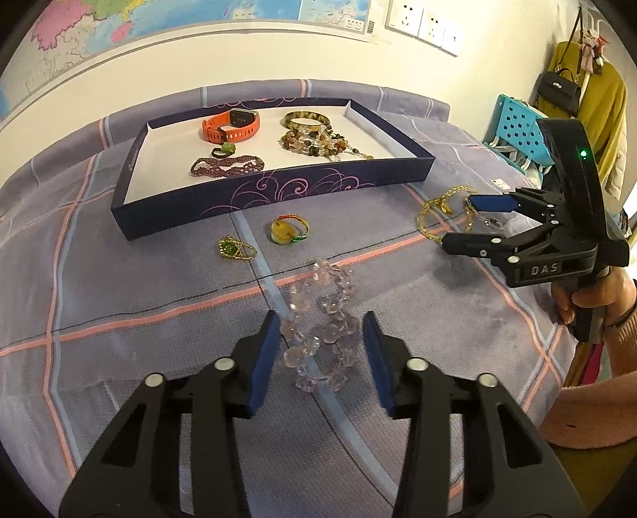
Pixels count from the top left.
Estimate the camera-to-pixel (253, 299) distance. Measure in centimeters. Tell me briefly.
Looks like 13.3 cm.
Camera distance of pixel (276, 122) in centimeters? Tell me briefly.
Roughly 28.3 cm from the viewpoint.
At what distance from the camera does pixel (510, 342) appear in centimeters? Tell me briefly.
About 13.1 cm from the camera.
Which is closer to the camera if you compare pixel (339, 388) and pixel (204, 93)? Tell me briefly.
pixel (339, 388)
